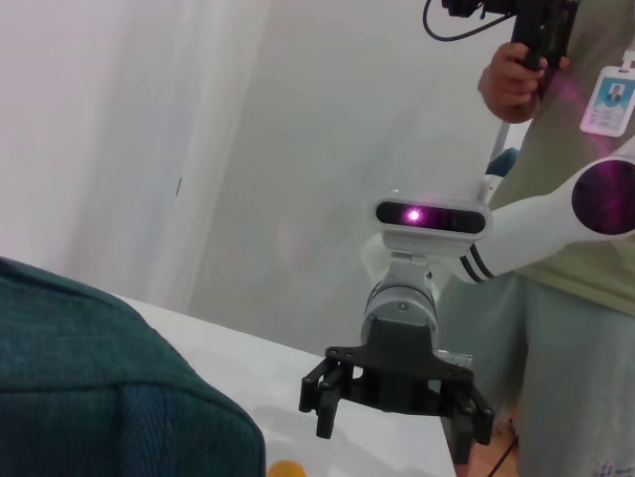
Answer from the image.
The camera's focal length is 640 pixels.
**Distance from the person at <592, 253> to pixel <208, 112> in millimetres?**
About 799 millimeters.

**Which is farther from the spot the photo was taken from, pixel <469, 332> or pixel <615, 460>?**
Pixel <469, 332>.

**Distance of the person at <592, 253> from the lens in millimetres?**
About 876 millimeters.

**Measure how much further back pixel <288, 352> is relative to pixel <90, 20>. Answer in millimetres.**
About 143 millimeters.

